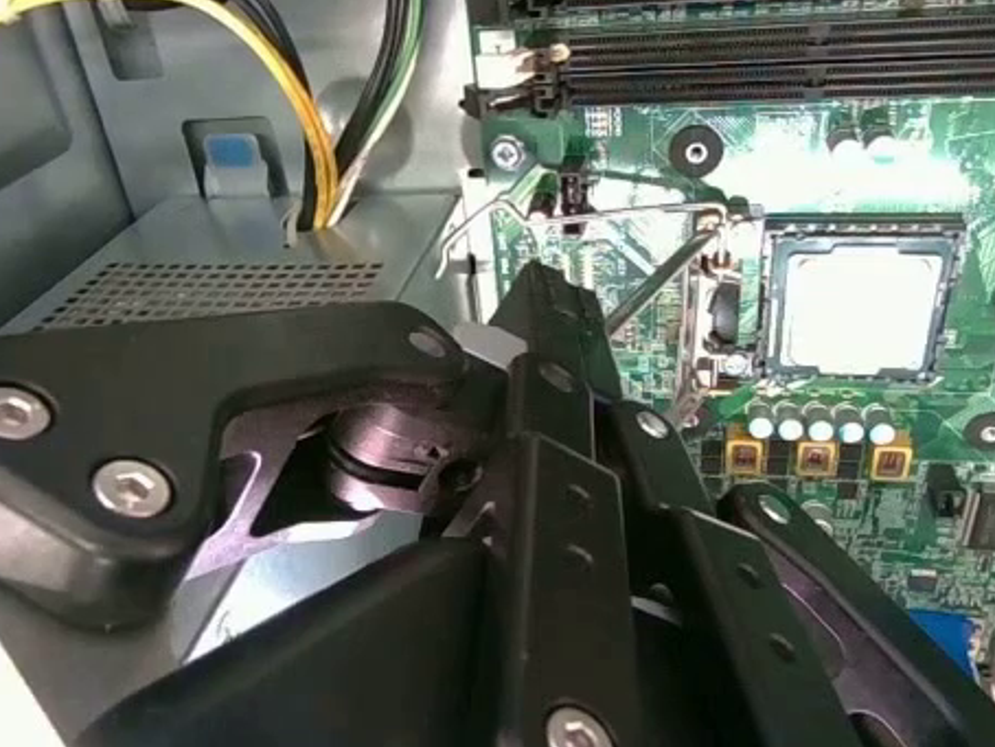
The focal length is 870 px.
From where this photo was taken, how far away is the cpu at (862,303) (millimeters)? 202mm.
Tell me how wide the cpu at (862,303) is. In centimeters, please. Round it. 4cm.
